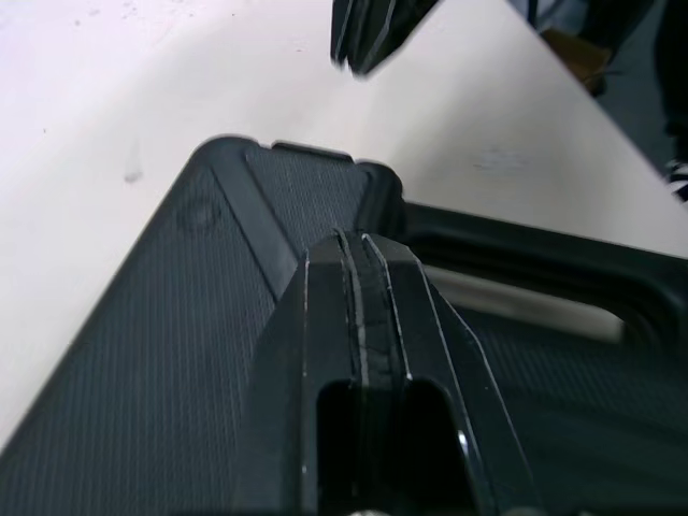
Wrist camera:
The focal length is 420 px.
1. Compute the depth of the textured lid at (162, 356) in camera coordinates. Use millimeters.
approximately 103 millimeters
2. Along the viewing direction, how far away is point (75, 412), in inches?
approximately 3.9 inches
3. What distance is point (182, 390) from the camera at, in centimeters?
approximately 9.8 centimeters
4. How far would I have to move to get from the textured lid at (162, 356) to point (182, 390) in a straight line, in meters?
approximately 0.011 meters
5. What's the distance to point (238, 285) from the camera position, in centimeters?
approximately 10.9 centimeters
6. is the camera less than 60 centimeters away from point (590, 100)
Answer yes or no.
yes
